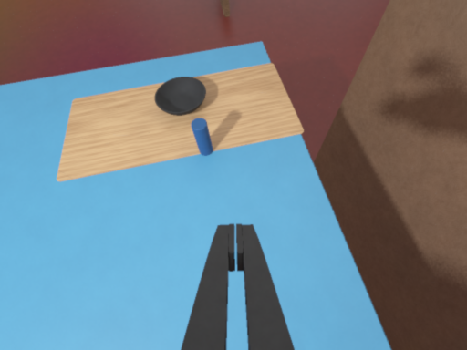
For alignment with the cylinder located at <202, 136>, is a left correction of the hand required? Yes
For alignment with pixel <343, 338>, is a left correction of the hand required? No
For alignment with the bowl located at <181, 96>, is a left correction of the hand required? Yes
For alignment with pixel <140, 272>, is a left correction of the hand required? Yes
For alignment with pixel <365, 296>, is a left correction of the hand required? No
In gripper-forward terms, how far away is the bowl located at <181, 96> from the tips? 40.8 cm
